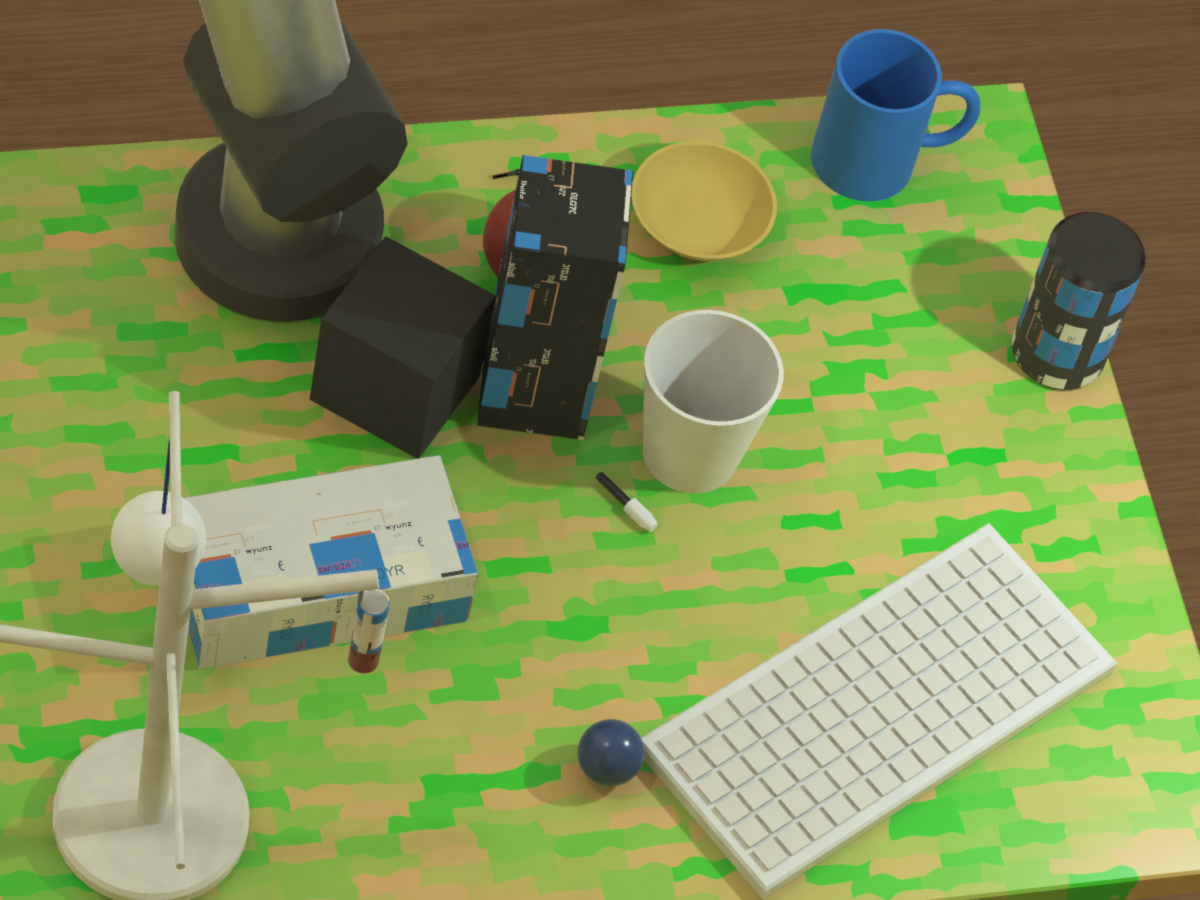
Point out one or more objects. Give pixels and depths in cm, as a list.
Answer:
- can (1078, 300): 287.3 cm

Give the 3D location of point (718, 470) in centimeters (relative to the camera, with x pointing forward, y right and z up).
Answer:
(284.4, 7.8, -1.3)

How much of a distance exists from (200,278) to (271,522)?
228mm

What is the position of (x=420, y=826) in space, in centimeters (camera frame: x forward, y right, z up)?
(270.1, -11.2, -23.5)

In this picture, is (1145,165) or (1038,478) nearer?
(1038,478)

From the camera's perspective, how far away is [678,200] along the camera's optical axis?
9.844 feet

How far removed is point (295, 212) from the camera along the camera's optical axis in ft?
9.217

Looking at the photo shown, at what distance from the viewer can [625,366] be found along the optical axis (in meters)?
2.920

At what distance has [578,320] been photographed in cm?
277.1

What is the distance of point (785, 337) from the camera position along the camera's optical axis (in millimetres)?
2952

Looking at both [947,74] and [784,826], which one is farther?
[947,74]

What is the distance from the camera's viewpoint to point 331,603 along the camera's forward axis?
2721mm

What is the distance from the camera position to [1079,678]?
281.4 cm

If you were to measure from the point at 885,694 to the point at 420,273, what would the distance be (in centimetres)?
40.7

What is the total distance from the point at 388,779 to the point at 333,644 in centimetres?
10.2

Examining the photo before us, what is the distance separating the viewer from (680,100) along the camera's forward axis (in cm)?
420.7

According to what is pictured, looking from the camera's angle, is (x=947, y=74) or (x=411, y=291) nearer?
(x=411, y=291)

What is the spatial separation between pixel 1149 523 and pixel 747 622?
0.293m
